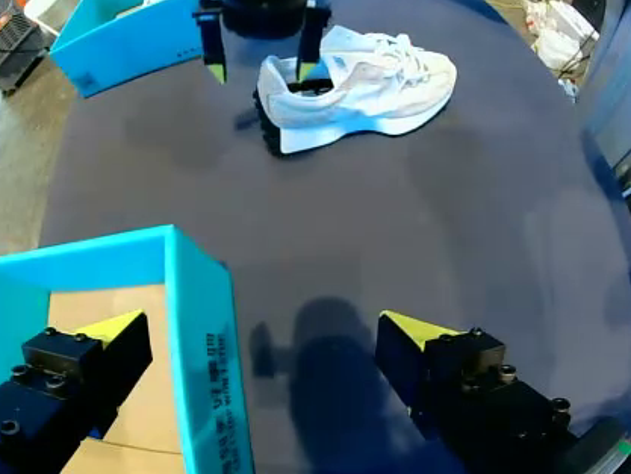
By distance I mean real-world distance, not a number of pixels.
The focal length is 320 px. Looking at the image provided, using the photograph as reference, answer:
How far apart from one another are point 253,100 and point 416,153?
25.1 cm

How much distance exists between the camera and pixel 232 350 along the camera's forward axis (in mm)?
304

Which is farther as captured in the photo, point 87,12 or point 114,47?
point 87,12

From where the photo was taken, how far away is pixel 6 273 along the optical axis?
9.74 inches

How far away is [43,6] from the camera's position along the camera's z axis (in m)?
1.029

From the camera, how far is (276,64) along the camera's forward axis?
1.080 feet

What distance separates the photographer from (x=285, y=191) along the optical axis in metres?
0.388

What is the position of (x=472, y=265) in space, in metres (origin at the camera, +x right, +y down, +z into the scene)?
(0.185, 0.038, 0.344)

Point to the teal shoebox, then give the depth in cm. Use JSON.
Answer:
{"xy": [215, 402], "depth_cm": 23.4}

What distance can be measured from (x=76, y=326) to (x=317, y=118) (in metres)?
0.416

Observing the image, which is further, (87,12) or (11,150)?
(11,150)

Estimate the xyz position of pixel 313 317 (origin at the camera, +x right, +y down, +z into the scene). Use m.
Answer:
(0.000, 0.086, 0.336)

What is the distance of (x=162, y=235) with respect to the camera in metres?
0.223

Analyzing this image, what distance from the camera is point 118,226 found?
38.3cm

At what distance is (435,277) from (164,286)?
1.029ft

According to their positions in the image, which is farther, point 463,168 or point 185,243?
point 463,168

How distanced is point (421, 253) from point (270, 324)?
0.185 m

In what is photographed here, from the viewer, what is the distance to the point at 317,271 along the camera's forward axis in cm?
35.3
